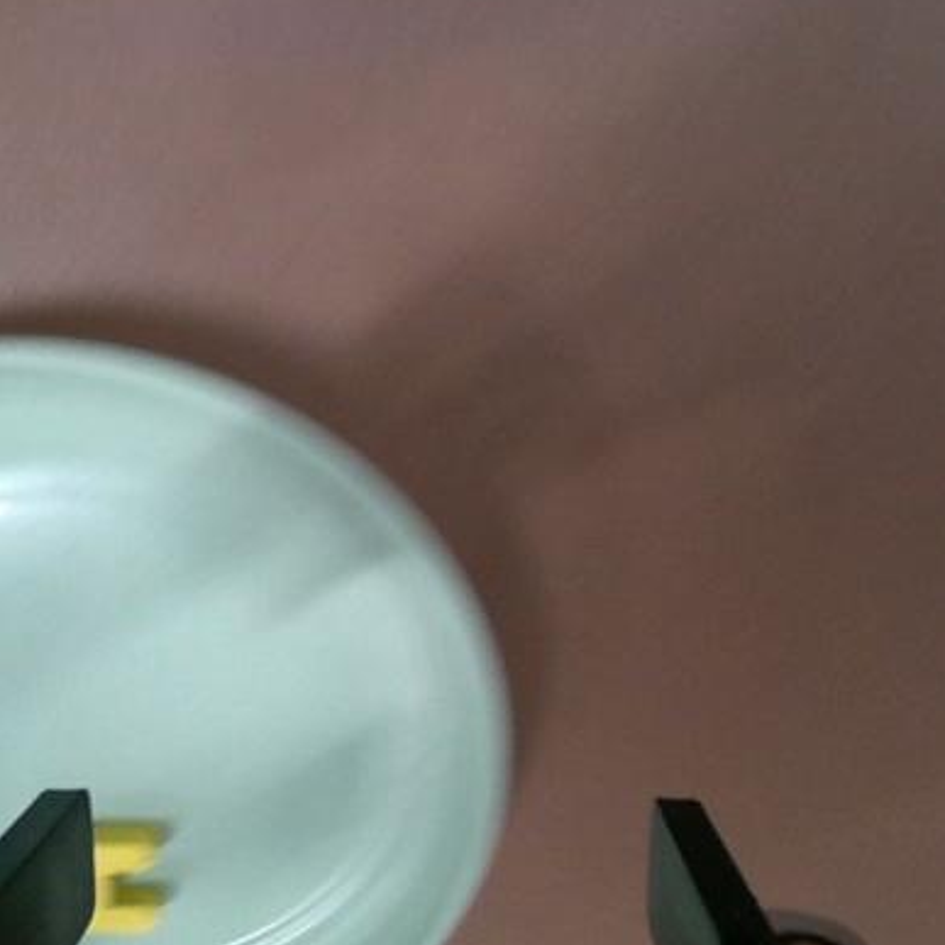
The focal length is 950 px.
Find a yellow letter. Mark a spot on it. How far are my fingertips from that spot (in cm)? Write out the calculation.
Where the fingertips would meet: pixel (375, 844), depth ≈ 16.4 cm
Yellow letter: pixel (128, 865), depth ≈ 23.6 cm
Ahead = object depth - fingertip depth = 23.6 - 16.4 = 7.2 cm
Right of the fingertips ≈ -6.6 cm
Down from the fingertips ≈ 3.3 cm
Straight-line distance = sqrt(ahead^2 + right^2 + down^2) = sqrt(7.2^2 + (-6.6)^2 + 3.3^2) = 10.3 cm
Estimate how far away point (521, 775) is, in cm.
25.3
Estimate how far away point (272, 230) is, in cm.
20.0
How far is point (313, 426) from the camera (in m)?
0.215
